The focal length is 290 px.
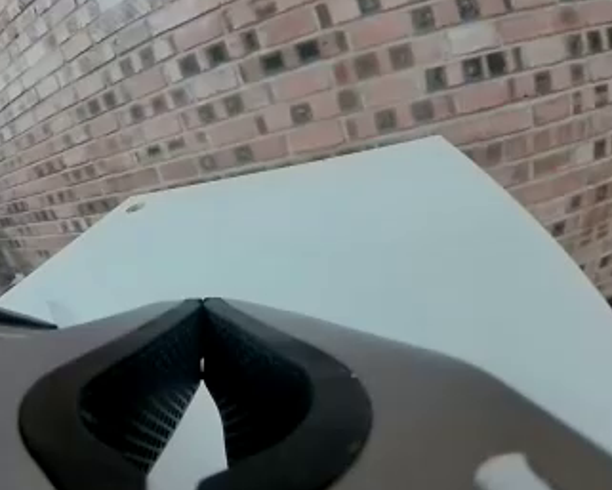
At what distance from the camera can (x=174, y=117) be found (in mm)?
582

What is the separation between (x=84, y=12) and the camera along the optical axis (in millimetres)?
410

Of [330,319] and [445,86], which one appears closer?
[330,319]

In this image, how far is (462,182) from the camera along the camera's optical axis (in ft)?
1.370

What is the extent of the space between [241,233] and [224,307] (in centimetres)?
35.5

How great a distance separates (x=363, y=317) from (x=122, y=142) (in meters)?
0.713

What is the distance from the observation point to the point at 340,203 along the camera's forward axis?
0.462 m

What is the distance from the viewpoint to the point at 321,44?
1.609 feet

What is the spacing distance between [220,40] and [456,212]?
20.93 inches

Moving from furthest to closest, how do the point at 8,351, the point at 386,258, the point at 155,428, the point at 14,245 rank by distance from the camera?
the point at 14,245 > the point at 386,258 > the point at 155,428 > the point at 8,351

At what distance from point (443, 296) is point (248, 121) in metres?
0.502

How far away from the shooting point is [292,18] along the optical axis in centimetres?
45.9

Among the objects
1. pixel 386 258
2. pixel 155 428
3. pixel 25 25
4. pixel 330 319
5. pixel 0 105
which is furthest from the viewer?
pixel 0 105

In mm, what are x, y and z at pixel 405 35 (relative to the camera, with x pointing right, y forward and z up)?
(220, 478, 377)

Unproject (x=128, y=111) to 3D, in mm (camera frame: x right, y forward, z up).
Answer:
(-437, 574, 328)

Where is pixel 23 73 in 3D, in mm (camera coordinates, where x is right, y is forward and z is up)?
(-855, 490, 500)

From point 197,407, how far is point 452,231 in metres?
0.312

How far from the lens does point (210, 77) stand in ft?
1.729

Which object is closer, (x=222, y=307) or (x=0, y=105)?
(x=222, y=307)

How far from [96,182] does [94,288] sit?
0.521 m

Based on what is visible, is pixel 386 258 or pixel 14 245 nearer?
pixel 386 258

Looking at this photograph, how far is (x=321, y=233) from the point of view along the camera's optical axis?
40.6 cm

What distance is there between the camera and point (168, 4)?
426mm
